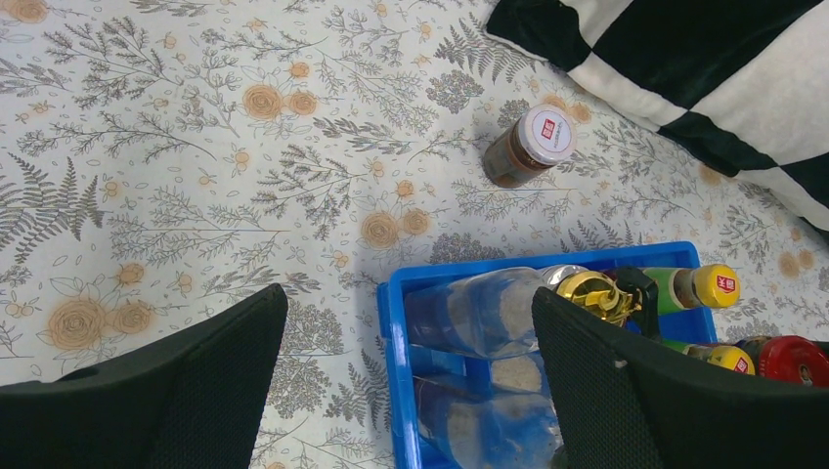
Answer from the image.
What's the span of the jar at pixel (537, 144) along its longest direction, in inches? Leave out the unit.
4.2

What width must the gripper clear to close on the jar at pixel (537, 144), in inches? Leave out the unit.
2.2

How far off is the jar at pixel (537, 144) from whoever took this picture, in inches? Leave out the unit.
16.1

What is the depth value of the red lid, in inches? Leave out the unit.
12.4

